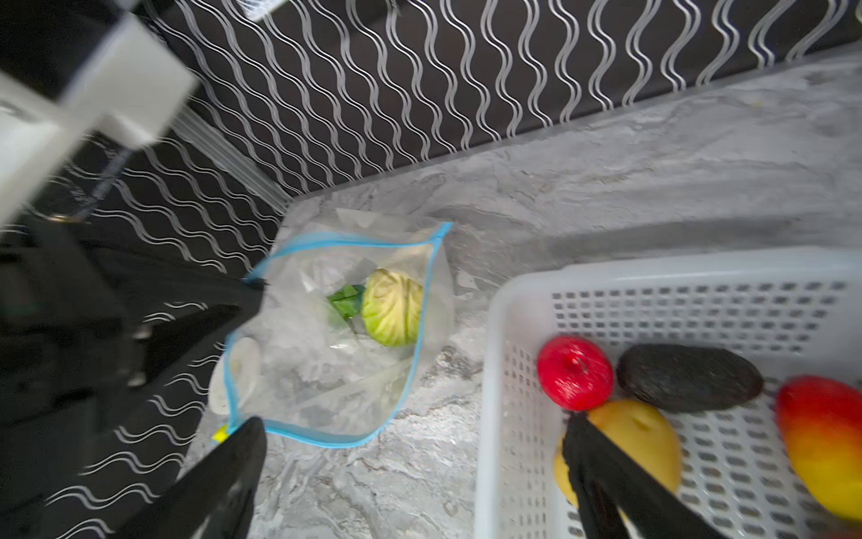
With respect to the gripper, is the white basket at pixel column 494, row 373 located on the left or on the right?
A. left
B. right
B
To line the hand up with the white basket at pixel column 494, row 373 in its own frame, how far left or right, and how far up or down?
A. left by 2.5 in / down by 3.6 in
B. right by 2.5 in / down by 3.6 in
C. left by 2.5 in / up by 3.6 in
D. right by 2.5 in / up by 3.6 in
B
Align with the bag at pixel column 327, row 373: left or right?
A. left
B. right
A
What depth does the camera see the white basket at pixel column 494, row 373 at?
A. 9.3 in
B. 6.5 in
A
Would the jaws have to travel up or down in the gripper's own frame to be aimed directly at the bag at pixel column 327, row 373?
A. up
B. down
B
